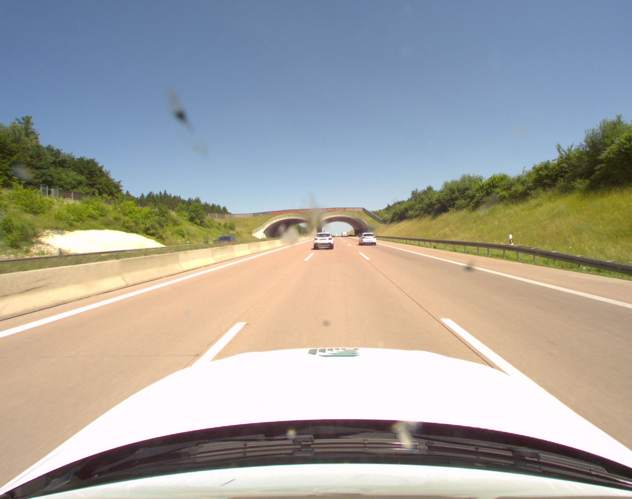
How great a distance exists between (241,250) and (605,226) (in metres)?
21.0

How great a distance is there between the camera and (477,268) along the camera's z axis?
11979mm

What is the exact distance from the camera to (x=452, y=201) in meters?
51.4

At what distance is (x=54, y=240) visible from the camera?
37.9 meters

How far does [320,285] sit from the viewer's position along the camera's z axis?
347 inches

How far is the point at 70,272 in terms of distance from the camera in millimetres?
7881

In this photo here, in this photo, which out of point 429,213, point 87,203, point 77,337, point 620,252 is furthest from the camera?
point 429,213

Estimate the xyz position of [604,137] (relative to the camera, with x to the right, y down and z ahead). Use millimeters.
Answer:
(23105, -8799, 23375)

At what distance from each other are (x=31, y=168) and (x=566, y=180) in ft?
297

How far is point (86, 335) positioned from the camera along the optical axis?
4.97 m

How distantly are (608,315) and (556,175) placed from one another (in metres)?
31.2

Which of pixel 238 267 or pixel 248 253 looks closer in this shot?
pixel 238 267

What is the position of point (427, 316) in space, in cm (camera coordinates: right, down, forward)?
(197, 115, 546)

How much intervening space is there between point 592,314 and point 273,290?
21.9ft

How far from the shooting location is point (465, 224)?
1442 inches

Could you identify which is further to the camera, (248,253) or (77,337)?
(248,253)

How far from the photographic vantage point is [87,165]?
8004 centimetres

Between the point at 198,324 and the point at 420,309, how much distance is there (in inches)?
156

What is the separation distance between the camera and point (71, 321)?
19.4ft

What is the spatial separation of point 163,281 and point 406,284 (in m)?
7.64

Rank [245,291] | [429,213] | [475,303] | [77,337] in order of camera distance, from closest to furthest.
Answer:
[77,337] < [475,303] < [245,291] < [429,213]

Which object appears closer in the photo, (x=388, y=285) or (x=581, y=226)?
(x=388, y=285)

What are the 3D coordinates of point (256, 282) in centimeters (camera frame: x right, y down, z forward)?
(-182, 97, 978)
